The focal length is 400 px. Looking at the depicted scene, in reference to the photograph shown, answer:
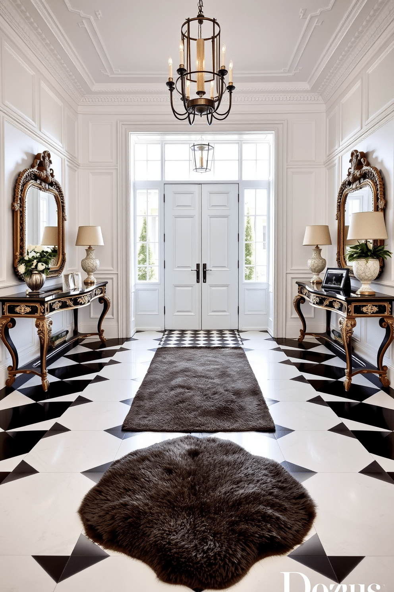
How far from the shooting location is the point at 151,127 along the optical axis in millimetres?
5695

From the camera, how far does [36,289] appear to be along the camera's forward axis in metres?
3.70

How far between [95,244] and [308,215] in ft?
9.88

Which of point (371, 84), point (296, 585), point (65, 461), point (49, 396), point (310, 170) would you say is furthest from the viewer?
point (310, 170)

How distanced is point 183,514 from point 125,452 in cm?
76

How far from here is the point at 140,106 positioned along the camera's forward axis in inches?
223

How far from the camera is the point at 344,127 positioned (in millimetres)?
4926

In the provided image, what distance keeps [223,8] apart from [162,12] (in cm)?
58

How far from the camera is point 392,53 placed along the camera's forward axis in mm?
3570

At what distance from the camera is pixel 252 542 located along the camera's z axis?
1613 millimetres

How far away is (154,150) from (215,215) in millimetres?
1403

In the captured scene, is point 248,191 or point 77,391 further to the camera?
point 248,191

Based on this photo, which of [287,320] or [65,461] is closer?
[65,461]

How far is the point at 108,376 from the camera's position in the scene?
13.0 feet

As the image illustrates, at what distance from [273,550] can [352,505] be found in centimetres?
52

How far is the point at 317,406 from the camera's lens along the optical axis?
317 centimetres

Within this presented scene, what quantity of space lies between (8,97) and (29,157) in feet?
2.12

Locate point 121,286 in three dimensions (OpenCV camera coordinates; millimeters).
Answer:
(-1102, -142, 5859)

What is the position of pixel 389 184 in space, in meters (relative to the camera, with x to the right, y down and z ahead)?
(1.79, -1.04, 3.75)

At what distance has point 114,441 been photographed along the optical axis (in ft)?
8.48

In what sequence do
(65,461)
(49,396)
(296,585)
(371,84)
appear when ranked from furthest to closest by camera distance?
(371,84)
(49,396)
(65,461)
(296,585)

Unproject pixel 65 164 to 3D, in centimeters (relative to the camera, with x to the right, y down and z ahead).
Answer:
(-171, -170, 521)

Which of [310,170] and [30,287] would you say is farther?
[310,170]
